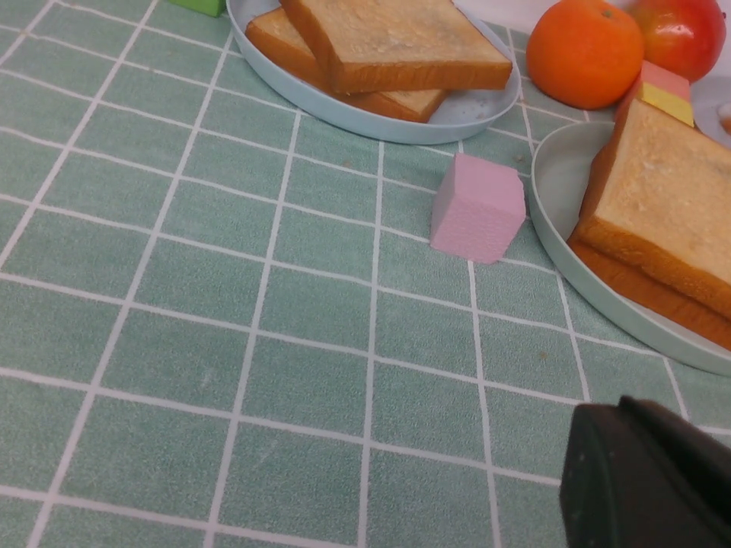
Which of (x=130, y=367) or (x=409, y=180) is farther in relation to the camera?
(x=409, y=180)

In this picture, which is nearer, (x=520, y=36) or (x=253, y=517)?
(x=253, y=517)

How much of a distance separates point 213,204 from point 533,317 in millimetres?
165

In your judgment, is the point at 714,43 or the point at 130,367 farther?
the point at 714,43

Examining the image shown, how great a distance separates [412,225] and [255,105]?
0.119 metres

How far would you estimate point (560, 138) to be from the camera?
42.6 centimetres

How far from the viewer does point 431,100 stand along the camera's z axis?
391 millimetres

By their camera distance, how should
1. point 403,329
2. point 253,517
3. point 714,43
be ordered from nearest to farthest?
point 253,517
point 403,329
point 714,43

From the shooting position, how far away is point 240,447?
24.3 cm

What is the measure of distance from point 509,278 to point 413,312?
6.1 cm

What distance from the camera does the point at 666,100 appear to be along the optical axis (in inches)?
18.07

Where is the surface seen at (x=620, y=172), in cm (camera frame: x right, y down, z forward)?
(12.9, -5.1, 35.3)

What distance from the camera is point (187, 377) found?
25.6cm

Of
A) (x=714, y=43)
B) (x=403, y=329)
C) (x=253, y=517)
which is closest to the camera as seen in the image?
(x=253, y=517)

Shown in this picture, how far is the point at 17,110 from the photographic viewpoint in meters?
0.334

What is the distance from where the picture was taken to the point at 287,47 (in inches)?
15.35

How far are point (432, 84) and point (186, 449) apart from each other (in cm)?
25.1

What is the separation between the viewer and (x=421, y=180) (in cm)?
38.1

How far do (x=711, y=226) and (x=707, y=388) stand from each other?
0.266 feet

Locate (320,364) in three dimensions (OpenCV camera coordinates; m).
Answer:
(-0.018, 0.037, 0.281)

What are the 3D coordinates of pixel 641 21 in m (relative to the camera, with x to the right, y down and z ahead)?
(0.195, -0.179, 0.497)

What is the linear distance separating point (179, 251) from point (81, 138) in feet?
0.281

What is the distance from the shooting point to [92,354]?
250mm
